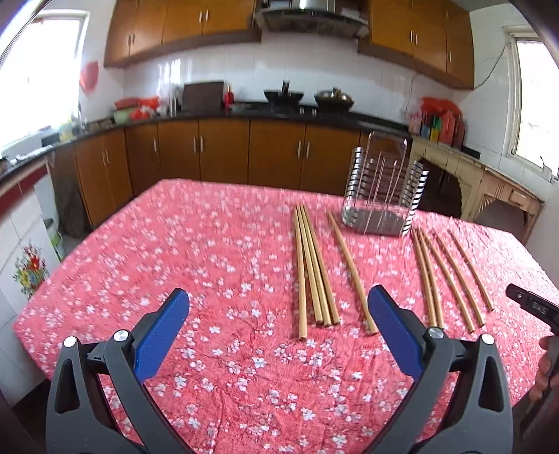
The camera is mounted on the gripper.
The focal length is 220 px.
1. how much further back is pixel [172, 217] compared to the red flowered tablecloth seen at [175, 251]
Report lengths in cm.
That's about 7.3cm.
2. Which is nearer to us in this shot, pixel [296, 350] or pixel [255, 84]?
pixel [296, 350]
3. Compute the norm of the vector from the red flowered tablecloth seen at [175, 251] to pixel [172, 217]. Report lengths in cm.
Looks like 9.9cm.
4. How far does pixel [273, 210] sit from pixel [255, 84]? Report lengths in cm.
About 172.1cm, straight-line.
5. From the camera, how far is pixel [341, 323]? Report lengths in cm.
It's 19.6cm away.
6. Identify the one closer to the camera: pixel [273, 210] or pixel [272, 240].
It's pixel [272, 240].
